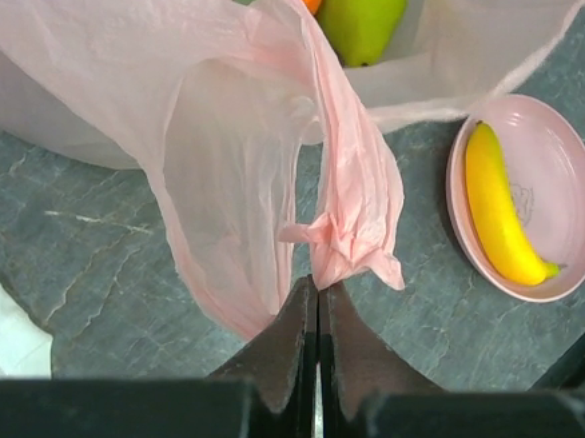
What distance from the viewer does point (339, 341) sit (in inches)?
3.74

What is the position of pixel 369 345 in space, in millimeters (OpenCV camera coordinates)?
(14, 23, 93)

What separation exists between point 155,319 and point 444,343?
245mm

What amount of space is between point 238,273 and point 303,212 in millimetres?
245

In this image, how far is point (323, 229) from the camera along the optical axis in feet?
0.429

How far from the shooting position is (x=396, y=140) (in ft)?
1.516

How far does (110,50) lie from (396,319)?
1.046 ft

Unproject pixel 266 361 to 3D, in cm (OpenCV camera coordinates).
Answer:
(-0.4, 2.3, 8.6)

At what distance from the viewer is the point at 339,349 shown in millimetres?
91

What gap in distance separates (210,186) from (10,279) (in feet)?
0.685

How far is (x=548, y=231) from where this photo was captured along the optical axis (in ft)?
1.680

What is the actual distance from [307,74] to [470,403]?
5.38 inches

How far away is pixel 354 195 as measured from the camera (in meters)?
0.134

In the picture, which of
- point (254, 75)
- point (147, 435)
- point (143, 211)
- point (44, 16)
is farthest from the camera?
point (143, 211)

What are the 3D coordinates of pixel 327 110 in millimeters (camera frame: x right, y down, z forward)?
(10, -29, 140)

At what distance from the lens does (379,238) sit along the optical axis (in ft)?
0.439

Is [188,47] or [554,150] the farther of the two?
[554,150]

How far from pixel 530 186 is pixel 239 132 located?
1.376 ft

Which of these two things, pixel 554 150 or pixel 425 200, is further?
pixel 554 150

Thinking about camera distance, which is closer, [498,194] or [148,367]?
[148,367]

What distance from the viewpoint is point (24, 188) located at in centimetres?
34.3

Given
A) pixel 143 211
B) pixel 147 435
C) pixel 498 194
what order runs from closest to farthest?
pixel 147 435
pixel 143 211
pixel 498 194

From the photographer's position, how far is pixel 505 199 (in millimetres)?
448
